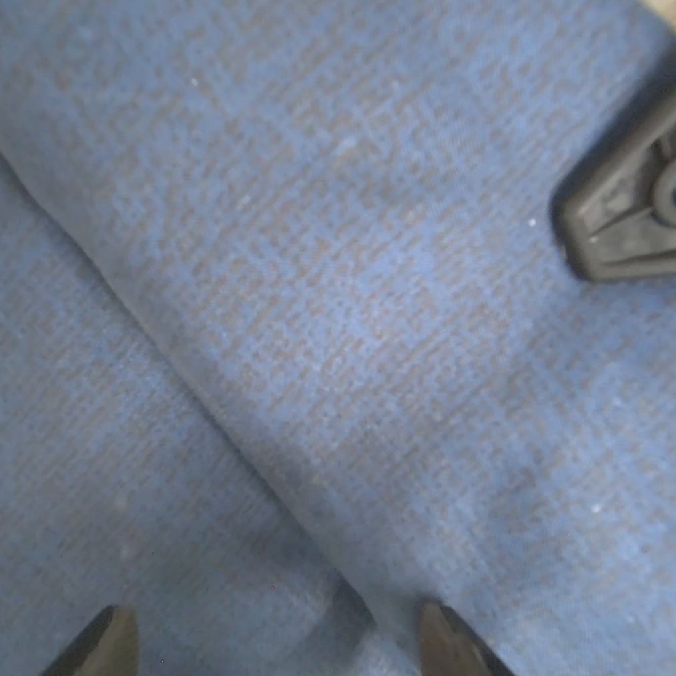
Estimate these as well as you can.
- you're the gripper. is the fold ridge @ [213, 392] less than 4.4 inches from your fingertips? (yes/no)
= Yes
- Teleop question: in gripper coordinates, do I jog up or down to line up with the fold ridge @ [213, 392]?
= Up
